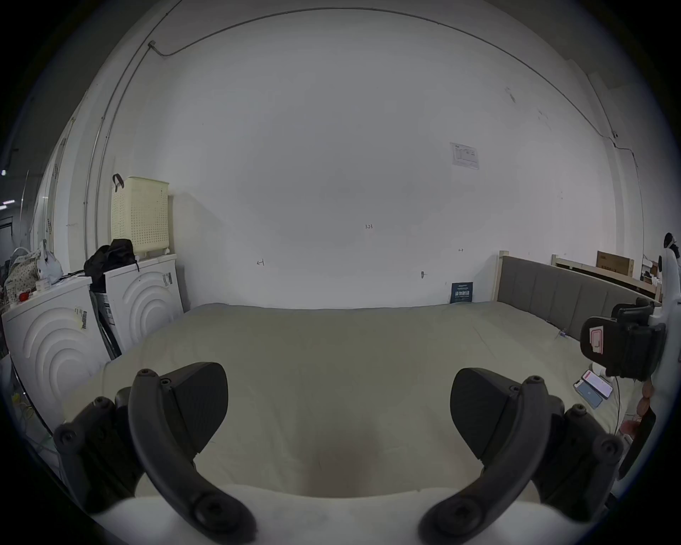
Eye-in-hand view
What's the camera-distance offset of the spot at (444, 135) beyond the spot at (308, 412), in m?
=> 0.572 meters
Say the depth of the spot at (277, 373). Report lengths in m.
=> 0.551 meters
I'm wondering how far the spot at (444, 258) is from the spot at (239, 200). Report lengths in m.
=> 1.297 meters
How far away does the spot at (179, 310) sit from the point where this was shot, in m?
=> 1.021 meters
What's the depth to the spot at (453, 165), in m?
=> 1.025 meters
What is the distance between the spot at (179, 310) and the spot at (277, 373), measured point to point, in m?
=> 0.977 meters
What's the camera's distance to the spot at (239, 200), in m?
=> 1.052 meters
